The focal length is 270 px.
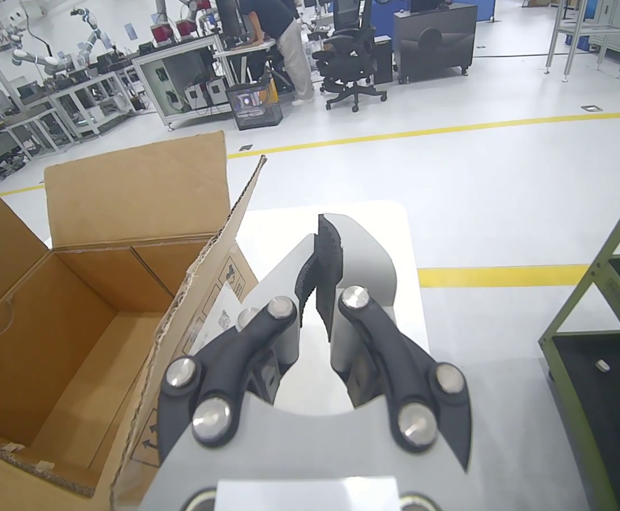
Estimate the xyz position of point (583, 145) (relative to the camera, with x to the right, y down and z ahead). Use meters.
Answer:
(1.821, -0.721, 1.580)

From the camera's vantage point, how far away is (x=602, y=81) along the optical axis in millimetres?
2157

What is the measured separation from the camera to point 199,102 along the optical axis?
3221mm

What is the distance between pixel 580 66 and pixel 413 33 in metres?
1.892

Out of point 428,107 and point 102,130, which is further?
point 102,130

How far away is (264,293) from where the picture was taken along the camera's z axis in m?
0.100

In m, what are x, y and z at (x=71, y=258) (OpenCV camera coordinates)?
(-0.341, 0.004, 0.388)

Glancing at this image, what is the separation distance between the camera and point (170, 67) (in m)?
3.092

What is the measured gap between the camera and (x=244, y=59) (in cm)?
271.2

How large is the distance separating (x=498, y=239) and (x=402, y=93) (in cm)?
231.1

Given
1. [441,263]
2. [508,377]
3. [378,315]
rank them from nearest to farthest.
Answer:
[378,315]
[508,377]
[441,263]

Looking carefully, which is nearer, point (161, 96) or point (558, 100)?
point (558, 100)

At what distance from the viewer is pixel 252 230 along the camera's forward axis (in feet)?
1.944

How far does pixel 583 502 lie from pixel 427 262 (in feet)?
2.894

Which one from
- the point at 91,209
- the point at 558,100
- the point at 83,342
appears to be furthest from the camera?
the point at 558,100

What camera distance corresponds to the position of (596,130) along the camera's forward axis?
1.665m

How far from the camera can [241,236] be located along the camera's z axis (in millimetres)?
584

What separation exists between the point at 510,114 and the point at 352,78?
1530 millimetres

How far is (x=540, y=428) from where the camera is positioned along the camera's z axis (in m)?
0.729

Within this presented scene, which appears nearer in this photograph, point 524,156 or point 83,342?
point 83,342

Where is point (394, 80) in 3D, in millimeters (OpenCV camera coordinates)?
(1023, -2173, 3156)

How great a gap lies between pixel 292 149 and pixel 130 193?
2155 mm

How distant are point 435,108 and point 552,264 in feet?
6.284
